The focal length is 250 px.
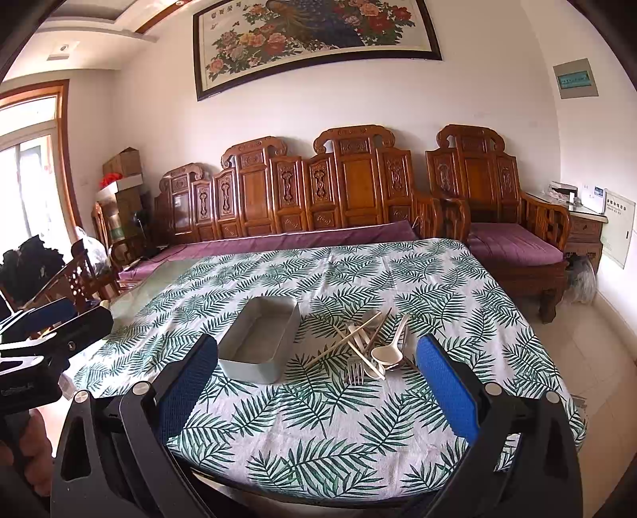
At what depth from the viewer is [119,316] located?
0.657 m

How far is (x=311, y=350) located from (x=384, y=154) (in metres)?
1.339

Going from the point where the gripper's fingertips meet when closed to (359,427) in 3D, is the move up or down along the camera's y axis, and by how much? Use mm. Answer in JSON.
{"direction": "down", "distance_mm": 190}

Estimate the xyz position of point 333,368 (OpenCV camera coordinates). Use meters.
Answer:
(0.029, 0.177, 0.412)

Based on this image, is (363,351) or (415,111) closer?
(363,351)

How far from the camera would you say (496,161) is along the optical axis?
3.924ft

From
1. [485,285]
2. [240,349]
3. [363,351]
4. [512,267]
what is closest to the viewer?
[363,351]

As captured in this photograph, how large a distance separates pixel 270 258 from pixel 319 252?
19.1 cm

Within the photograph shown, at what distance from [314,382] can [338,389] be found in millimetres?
45

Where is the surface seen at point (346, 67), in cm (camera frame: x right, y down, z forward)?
(19.8, -135.2, 122.7)

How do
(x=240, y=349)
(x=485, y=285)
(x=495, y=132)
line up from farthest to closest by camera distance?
(x=495, y=132) → (x=485, y=285) → (x=240, y=349)

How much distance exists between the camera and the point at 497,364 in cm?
32.8

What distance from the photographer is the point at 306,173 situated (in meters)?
1.521

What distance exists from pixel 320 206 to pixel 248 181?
21.76 inches

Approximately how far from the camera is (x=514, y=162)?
1.152 m

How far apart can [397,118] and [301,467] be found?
5.655 ft

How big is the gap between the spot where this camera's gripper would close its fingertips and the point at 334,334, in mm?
380

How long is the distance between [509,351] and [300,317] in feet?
1.527

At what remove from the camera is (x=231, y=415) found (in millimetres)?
334

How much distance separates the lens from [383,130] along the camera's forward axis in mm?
1327

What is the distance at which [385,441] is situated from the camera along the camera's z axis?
26.6 cm

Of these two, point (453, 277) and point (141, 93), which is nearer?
point (453, 277)

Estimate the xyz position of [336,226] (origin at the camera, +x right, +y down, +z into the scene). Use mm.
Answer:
(126, -273, 1558)

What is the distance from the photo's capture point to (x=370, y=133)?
1354 mm

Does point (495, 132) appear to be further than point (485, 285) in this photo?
Yes

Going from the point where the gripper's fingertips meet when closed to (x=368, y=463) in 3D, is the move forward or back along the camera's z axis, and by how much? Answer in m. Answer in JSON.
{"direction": "forward", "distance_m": 0.111}

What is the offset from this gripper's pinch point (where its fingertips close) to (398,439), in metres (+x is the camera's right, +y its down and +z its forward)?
(0.111, 0.197, 0.134)
